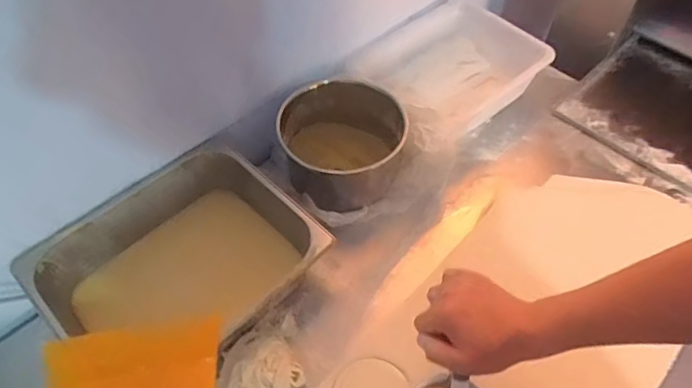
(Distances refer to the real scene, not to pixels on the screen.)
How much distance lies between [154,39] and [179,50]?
0.04 metres

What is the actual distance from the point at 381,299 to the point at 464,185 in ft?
0.83

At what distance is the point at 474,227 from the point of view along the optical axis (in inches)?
32.41

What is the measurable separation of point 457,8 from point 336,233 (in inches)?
21.00

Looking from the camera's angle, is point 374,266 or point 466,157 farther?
point 466,157

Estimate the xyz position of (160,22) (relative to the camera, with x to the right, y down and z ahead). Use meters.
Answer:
(-0.237, -0.219, 0.651)

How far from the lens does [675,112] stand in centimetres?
100.2

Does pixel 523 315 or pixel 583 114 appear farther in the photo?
pixel 583 114

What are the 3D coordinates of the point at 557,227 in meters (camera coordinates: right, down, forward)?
(0.339, 0.054, 0.817)

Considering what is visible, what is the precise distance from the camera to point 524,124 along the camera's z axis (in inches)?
36.71

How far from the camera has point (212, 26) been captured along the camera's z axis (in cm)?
68.1

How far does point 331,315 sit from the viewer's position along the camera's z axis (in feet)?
2.37

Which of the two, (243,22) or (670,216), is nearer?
(243,22)

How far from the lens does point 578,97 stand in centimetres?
100.9

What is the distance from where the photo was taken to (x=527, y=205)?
82.4cm

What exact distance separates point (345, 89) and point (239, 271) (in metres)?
0.32

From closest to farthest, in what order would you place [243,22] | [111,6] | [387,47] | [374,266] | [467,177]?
[111,6], [243,22], [374,266], [467,177], [387,47]

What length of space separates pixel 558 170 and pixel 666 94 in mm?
320

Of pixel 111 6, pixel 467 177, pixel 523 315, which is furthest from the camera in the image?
pixel 467 177

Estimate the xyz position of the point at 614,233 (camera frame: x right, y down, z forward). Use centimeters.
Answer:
(42.4, 6.2, 80.5)

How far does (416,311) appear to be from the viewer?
731 millimetres

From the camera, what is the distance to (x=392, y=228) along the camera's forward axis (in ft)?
2.60

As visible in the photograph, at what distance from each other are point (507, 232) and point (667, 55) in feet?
1.77
